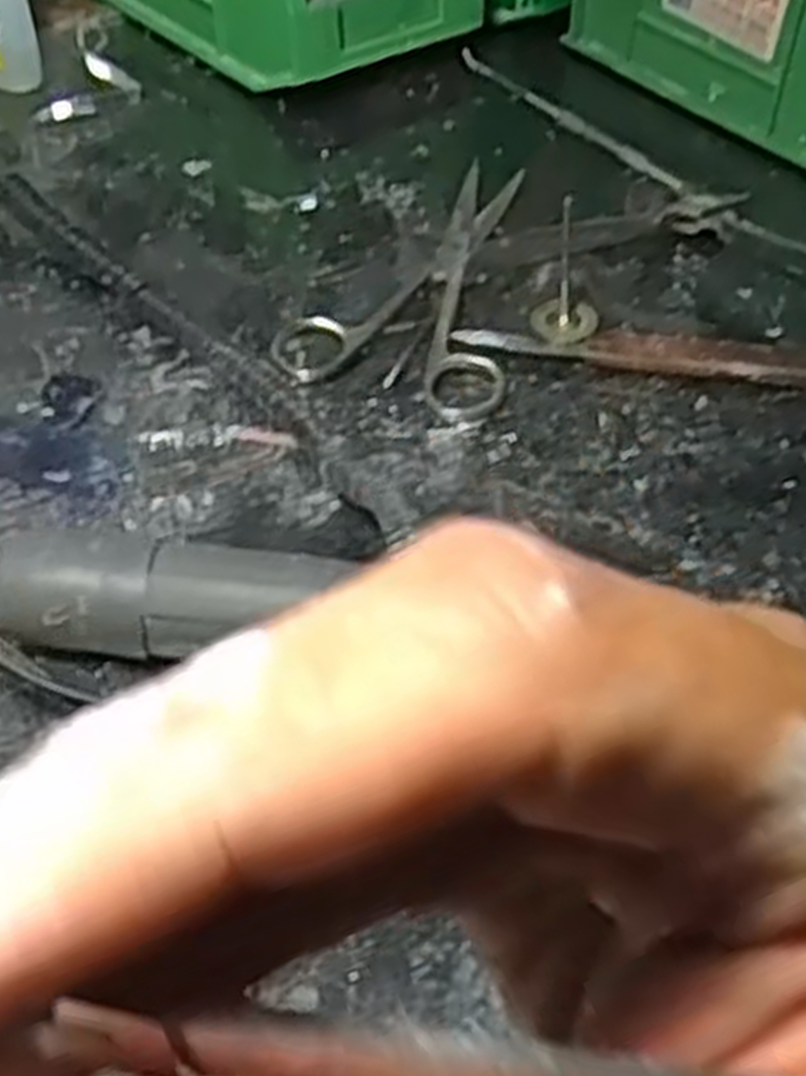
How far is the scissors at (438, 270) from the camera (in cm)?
42.0
